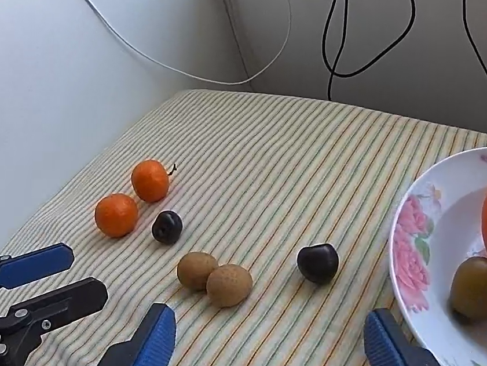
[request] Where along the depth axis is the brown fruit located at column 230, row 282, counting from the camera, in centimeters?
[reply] ~20.9 centimeters
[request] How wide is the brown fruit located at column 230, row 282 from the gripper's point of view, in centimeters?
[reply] ~2.9 centimeters
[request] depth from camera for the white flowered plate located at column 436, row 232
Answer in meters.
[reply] ~0.193 meters
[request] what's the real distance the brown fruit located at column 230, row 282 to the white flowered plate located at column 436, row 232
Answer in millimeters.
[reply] ~126 millimeters
